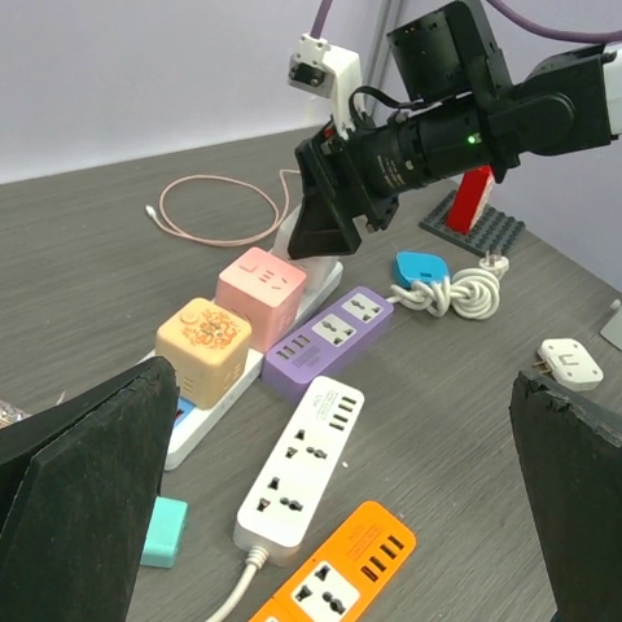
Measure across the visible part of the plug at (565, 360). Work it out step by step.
Actual size: about 7.2 cm
Edges: (541, 346), (600, 381)
Size in pixels = sqrt((600 - 541)^2 + (381 - 346)^2) = 69 px
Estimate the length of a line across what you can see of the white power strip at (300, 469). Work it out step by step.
Actual size: about 4.7 cm
Edges: (270, 456), (326, 481)
Size in pixels = sqrt((326 - 270)^2 + (481 - 456)^2) = 61 px
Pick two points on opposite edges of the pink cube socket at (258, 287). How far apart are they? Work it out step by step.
Actual size: about 7.8 cm
Edges: (235, 260), (292, 326)
Size in pixels = sqrt((292 - 235)^2 + (326 - 260)^2) = 87 px
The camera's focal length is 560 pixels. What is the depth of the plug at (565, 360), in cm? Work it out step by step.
Distance = focal length * actual size / size in pixels = 560 * 7.2 / 69 = 58.4 cm
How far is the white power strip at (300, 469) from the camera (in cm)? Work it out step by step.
Distance = focal length * actual size / size in pixels = 560 * 4.7 / 61 = 43.1 cm
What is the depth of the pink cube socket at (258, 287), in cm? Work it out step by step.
Distance = focal length * actual size / size in pixels = 560 * 7.8 / 87 = 50.2 cm
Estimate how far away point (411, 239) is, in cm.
75.9
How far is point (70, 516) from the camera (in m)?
0.092
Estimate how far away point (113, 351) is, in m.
0.503
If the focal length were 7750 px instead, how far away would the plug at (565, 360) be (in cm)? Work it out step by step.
Distance = focal length * actual size / size in pixels = 7750 * 7.2 / 69 = 808.7 cm
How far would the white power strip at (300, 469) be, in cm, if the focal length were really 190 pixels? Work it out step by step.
Distance = focal length * actual size / size in pixels = 190 * 4.7 / 61 = 14.6 cm
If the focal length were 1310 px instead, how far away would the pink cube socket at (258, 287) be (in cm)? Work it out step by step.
Distance = focal length * actual size / size in pixels = 1310 * 7.8 / 87 = 117.4 cm
